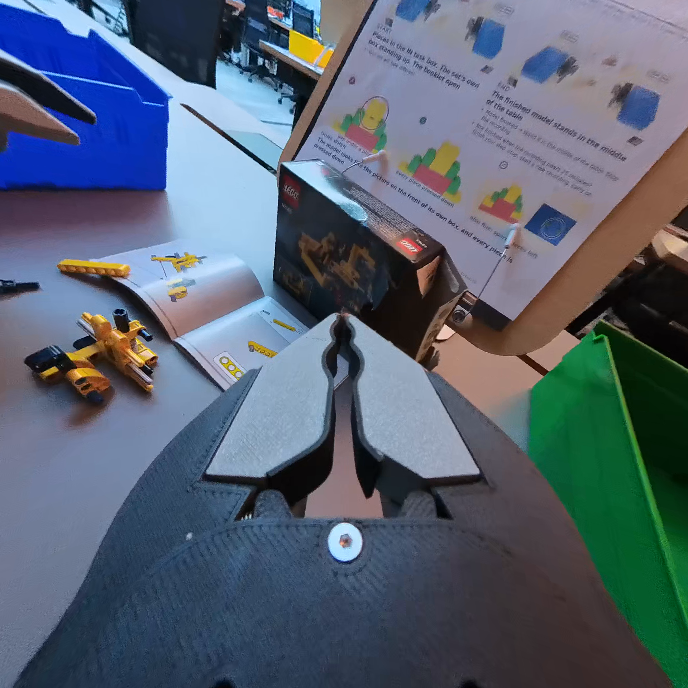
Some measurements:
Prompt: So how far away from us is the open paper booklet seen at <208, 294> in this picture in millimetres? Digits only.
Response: 255

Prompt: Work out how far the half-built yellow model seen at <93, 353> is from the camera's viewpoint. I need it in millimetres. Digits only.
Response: 196

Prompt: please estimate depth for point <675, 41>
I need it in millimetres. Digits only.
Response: 213

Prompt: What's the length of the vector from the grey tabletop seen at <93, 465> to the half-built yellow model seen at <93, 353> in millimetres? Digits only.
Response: 76

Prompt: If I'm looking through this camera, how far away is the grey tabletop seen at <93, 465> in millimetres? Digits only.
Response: 163

